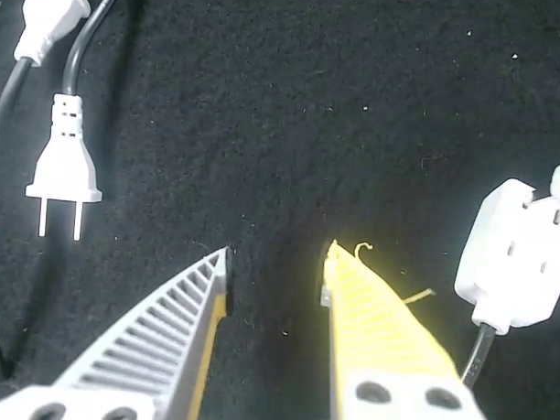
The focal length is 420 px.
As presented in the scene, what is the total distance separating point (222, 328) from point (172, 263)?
3.0cm

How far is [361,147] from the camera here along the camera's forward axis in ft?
0.567

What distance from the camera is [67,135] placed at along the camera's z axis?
0.482ft

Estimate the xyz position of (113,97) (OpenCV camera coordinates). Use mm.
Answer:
(-68, -46, 169)

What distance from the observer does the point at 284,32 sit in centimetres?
18.2

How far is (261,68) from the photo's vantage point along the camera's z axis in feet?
0.581

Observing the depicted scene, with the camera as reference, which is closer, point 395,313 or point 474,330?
point 395,313

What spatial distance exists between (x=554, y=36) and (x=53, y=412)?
0.767ft

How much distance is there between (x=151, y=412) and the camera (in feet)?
0.222

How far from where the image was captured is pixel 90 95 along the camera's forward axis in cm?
16.9

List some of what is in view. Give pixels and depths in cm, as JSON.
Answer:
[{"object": "loose two-prong plug", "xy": [65, 166], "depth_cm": 14.6}]

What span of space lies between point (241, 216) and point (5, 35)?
123 mm

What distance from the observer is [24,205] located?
6.19 inches

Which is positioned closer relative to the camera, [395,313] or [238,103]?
[395,313]

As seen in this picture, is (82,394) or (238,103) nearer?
(82,394)

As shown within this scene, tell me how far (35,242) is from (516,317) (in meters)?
0.176

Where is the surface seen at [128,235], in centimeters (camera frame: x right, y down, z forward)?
(-5.8, 1.0, 15.8)

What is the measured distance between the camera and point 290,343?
155 millimetres
